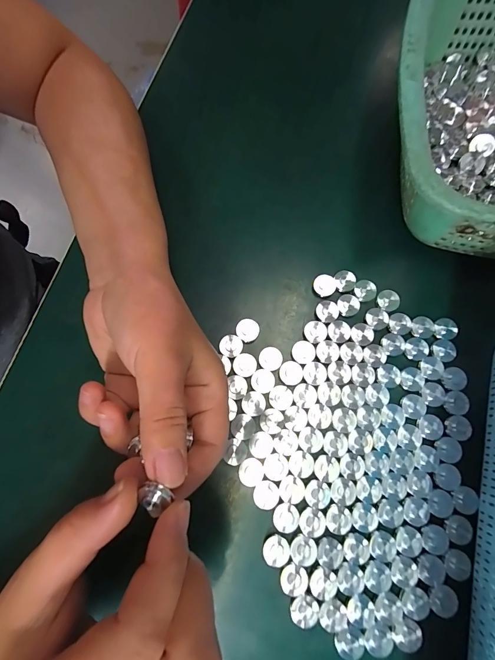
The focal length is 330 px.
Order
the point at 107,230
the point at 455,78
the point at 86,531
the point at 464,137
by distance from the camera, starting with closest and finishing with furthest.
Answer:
the point at 86,531
the point at 107,230
the point at 464,137
the point at 455,78

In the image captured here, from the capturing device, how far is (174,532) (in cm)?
12.2

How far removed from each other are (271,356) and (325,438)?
6.1 cm

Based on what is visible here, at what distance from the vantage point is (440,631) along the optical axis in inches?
7.08

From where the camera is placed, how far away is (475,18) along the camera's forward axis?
0.260 meters

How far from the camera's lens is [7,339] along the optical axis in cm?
27.3

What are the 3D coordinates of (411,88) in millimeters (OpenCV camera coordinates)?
(95, -140, 191)

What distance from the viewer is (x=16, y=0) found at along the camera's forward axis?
0.660ft

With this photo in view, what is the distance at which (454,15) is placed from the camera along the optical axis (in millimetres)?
257

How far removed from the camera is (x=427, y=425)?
0.682 ft

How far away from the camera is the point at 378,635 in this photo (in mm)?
178

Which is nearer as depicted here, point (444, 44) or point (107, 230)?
point (107, 230)

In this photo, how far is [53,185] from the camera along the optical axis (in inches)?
58.08

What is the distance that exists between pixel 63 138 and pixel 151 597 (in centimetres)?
24.4

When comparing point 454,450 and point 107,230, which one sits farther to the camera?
point 454,450

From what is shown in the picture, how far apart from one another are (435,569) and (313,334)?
0.151 m

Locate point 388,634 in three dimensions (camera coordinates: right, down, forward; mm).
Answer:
(76, 165, 178)

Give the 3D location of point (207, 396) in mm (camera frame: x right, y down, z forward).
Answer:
(-21, 34, 168)

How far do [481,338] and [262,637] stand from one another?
0.261 meters

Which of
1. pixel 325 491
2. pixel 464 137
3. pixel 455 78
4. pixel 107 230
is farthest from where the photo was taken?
pixel 455 78

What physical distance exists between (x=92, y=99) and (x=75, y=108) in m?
0.012

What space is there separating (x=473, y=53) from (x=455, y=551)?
1.244ft
